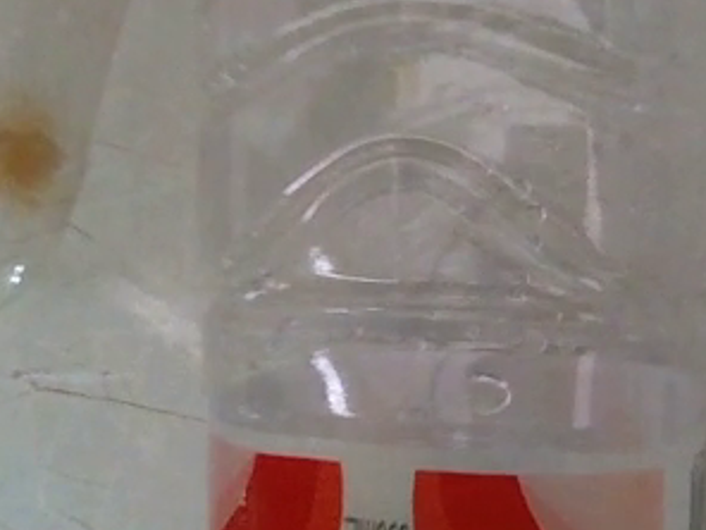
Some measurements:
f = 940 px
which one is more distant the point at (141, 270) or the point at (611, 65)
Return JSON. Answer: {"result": "point at (141, 270)"}
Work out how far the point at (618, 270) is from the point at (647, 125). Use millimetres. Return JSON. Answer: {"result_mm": 23}
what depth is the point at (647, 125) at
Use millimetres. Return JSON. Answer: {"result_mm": 143}
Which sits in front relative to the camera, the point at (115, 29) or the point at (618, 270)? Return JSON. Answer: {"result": "point at (618, 270)"}
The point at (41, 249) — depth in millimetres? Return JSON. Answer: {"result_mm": 182}
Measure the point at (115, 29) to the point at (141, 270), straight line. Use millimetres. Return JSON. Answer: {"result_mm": 44}
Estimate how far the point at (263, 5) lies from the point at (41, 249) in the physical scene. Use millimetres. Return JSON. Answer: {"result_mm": 62}
